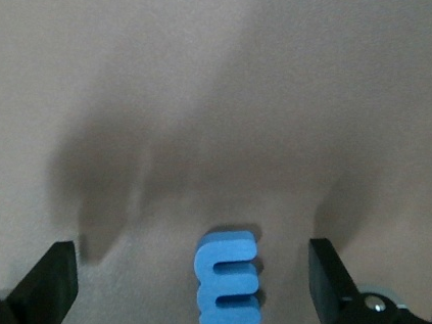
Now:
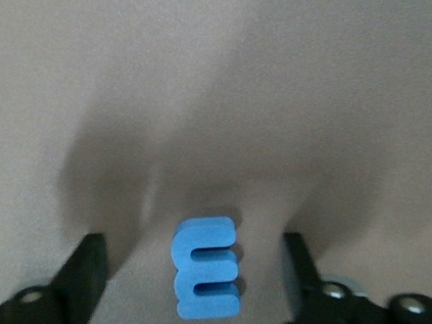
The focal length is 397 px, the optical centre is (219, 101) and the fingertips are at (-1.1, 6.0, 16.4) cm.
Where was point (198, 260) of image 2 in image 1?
[220, 273]
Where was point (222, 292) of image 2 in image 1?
[243, 304]
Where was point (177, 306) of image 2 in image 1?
[199, 317]
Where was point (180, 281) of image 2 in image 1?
[202, 294]
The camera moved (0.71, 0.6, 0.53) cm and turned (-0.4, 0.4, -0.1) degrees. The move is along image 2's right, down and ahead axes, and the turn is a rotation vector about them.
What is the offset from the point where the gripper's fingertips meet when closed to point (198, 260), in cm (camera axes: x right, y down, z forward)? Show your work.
Same point in image 1: (220, 273)
Lens distortion: small
With the camera's turn undone = (220, 273) rotated by (0.4, -0.4, 0.1) degrees = (217, 270)
Shift in x = 217 - 198 = 19 px
Pixels from centre = 217 - 219 = -2 px
Depth = (focal length * move right - pixels from centre * move ahead) / shift = (397 * 0.71 - (-2) * 0.53) / 19 = (281.87 - (-1.06)) / 19 = 282.93 / 19 = 14.9 cm
Right of the camera = (x - centre x) * depth / focal length = (198 - 219) * 14.9 / 397 = -0.8 cm
Down from the camera = (y - centre y) * depth / focal length = (260 - 101) * 14.9 / 397 = 6.0 cm
From the fingertips = (right, down, depth) - fingertips = (-0.8, 6.0, 14.9) - (-1.1, 6.0, 16.4) = (0.3, 0.0, -1.5) cm
If I closed now, would that point be between the fingertips? yes
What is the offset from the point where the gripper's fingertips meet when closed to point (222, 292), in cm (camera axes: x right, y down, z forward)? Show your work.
Same point in image 1: (243, 304)
Lens distortion: small
With the camera's turn undone = (243, 304) rotated by (0.4, -0.4, 0.1) degrees = (240, 300)
Shift in x = 240 - 222 = 18 px
Pixels from centre = 240 - 219 = 21 px
Depth = (focal length * move right - pixels from centre * move ahead) / shift = (397 * 0.71 - 21 * 0.53) / 18 = (281.87 - 11.13) / 18 = 270.74 / 18 = 15.0 cm
Right of the camera = (x - centre x) * depth / focal length = (222 - 219) * 15.0 / 397 = 0.1 cm
Down from the camera = (y - centre y) * depth / focal length = (292 - 101) * 15.0 / 397 = 7.2 cm
From the fingertips = (right, down, depth) - fingertips = (0.1, 7.2, 15.0) - (-1.1, 6.0, 16.4) = (1.2, 1.2, -1.4) cm
If I closed now, would that point be between the fingertips? maybe
